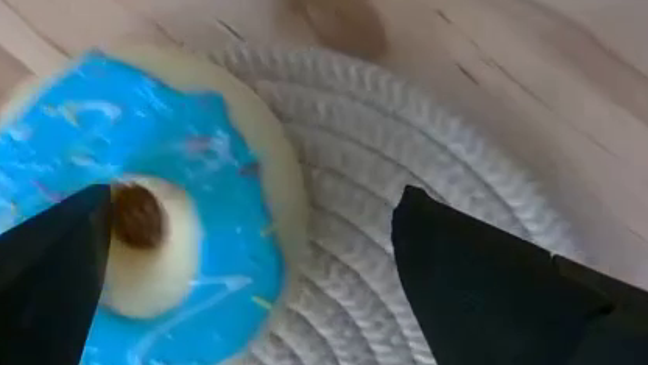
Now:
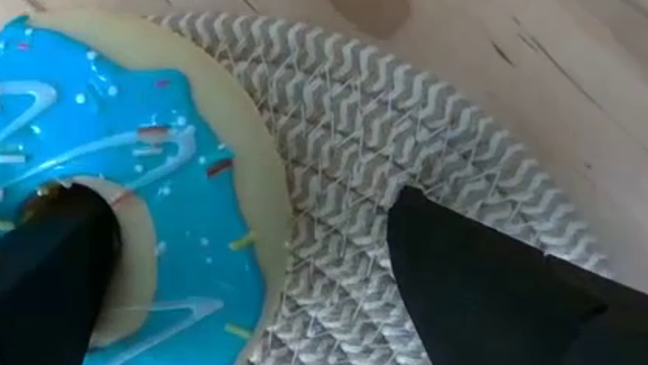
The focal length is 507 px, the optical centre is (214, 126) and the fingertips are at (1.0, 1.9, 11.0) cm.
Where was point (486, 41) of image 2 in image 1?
[452, 62]
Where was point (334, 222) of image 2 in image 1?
[344, 213]
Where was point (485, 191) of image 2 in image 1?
[474, 186]
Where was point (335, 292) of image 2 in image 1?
[349, 274]
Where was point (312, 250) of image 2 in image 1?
[327, 238]
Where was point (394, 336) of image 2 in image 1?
[399, 312]
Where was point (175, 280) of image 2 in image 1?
[214, 260]
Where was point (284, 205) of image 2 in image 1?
[302, 200]
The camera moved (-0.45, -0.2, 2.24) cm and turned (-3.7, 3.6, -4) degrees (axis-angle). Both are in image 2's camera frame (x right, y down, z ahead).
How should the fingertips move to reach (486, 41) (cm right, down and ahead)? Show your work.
Match in image 1: (452, 62)
Lens distortion: small
Corrected for the turn = (452, 62) rotated by (3.7, -3.6, 4) degrees = (421, 46)
Disparity in x = 421 - 486 = -65 px
Pixels from centre = 421 - 214 = 207 px
Depth = (focal length · move right - pixels from centre · move ahead) / disparity = (507 · (-0.45) - 207 · 2.24) / (-65) = (-228.15 - 463.68) / (-65) = -691.83 / (-65) = 10.6 cm
Right of the camera = (x - centre x) · depth / focal length = (486 - 214) · 10.6 / 507 = 5.7 cm
Down from the camera = (y - centre y) · depth / focal length = (41 - 126) · 10.6 / 507 = -1.8 cm
From the fingertips = (right, down, depth) - fingertips = (5.7, -1.8, 10.6) - (1.0, 1.9, 11.0) = (4.7, -3.7, -0.4) cm
Between the fingers? no
